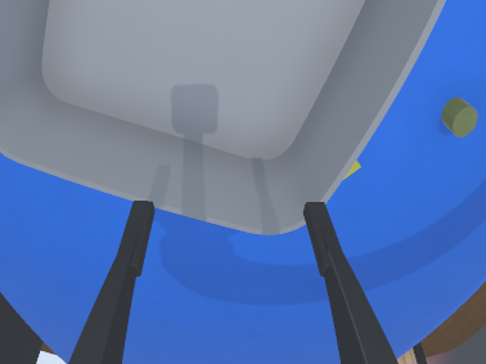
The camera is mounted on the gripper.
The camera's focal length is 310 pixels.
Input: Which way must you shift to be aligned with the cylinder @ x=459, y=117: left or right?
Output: It's right for the cylinder @ x=459, y=117.
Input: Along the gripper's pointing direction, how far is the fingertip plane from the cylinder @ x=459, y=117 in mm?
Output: About 106 millimetres, forward only.
